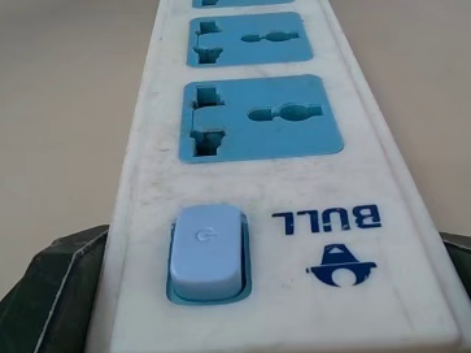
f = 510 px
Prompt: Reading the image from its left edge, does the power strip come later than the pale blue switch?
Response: Yes

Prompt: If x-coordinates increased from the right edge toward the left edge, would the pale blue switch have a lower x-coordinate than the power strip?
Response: No

